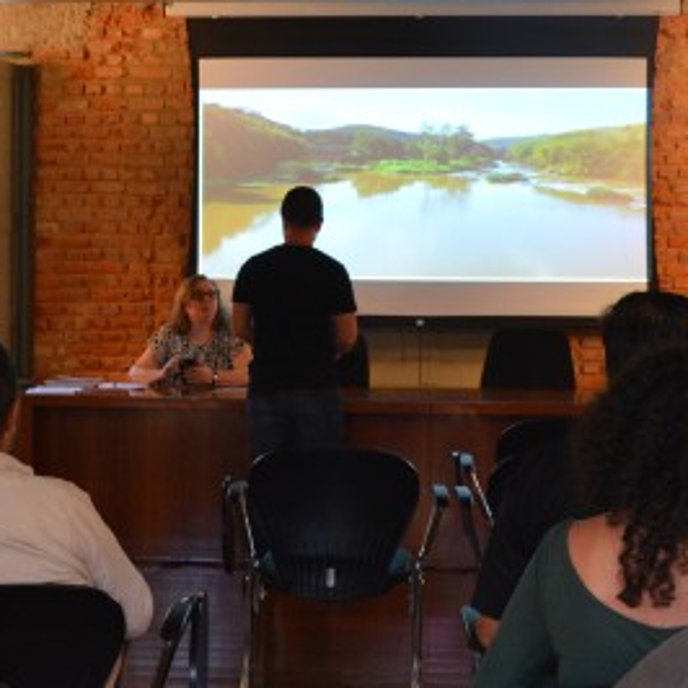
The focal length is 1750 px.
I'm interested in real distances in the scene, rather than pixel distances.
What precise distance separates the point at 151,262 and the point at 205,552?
3.16 meters

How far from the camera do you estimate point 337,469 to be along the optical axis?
5237 mm

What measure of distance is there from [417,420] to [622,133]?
346 centimetres

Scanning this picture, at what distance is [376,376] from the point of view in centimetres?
1033

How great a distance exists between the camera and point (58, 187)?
10.3 meters

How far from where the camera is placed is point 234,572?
711 centimetres

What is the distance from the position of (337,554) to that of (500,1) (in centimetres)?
530

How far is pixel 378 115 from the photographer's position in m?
10.2

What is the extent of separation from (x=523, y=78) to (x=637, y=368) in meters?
7.51

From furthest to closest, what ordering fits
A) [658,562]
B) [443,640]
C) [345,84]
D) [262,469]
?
[345,84] > [443,640] > [262,469] > [658,562]

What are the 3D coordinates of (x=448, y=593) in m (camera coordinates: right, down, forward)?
(0.42, 1.01, 7.21)

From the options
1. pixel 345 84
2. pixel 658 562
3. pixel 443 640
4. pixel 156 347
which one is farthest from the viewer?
pixel 345 84

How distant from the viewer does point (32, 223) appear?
10.3m

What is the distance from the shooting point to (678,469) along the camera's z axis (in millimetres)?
2604

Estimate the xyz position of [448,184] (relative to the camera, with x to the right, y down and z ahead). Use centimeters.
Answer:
(61, -93, 1019)

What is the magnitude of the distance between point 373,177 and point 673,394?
24.9 feet

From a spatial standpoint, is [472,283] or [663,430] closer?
[663,430]

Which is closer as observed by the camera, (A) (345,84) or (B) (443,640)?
(B) (443,640)

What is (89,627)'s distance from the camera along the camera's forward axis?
120 inches

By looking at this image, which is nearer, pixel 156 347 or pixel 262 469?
pixel 262 469

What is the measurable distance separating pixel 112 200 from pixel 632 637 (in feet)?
26.2

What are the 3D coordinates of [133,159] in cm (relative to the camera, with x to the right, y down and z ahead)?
(-126, -110, 1031)

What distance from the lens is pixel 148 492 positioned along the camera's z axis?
7517mm
